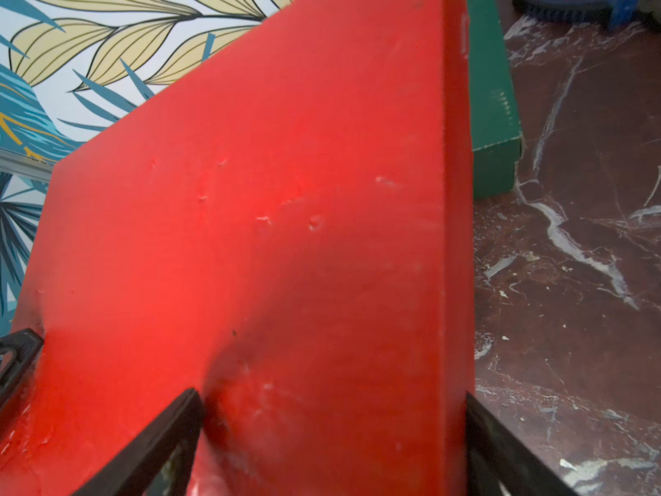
end effector tip to the green box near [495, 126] distance: 22cm
